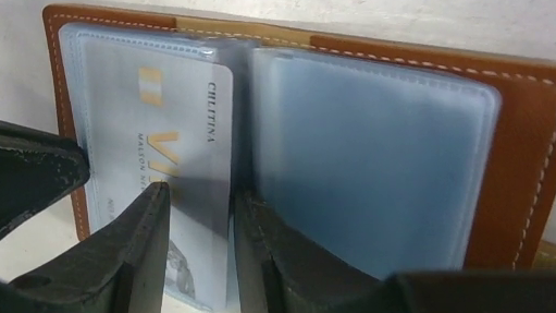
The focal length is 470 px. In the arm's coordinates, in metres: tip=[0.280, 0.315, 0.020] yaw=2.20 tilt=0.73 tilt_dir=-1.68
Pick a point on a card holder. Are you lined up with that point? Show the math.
Card holder: pixel (538, 147)
Going straight down, the gripper lands at: (200, 193)
Offset right in the picture ≈ 0.083 m
Offset up in the picture ≈ 0.034 m
Picture right, in the arm's axes = (cos(yaw), sin(yaw)) = (cos(2.20), sin(2.20)) = (-0.589, 0.808)
Picture up, in the arm's axes = (-sin(yaw), cos(yaw)) = (-0.808, -0.589)
Move = offset right · picture right + offset up · picture up = 0.083 · (-0.589, 0.808) + 0.034 · (-0.808, -0.589) = (-0.076, 0.047) m
Goal = tip + move = (0.280, 0.315) + (-0.076, 0.047) = (0.204, 0.362) m
Length of the move = √((-0.076)² + 0.047²) = 0.089 m
Lined up (within 0.02 m)? 0.089 ≥ 0.02, so no
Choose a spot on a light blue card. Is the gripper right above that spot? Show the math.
Light blue card: pixel (148, 120)
Going straight down, the gripper lands at: (200, 193)
Offset right in the picture ≈ -0.017 m
Offset up in the picture ≈ 0.023 m
Picture right, in the arm's axes = (cos(yaw), sin(yaw)) = (cos(2.20), sin(2.20)) = (-0.589, 0.808)
Picture up, in the arm's axes = (-sin(yaw), cos(yaw)) = (-0.808, -0.589)
Move = offset right · picture right + offset up · picture up = -0.017 · (-0.589, 0.808) + 0.023 · (-0.808, -0.589) = (-0.009, -0.027) m
Goal = tip + move = (0.280, 0.315) + (-0.009, -0.027) = (0.271, 0.288) m
Length of the move = √((-0.009)² + (-0.027)²) = 0.028 m
Lined up (within 0.02 m)? 0.028 ≥ 0.02, so no
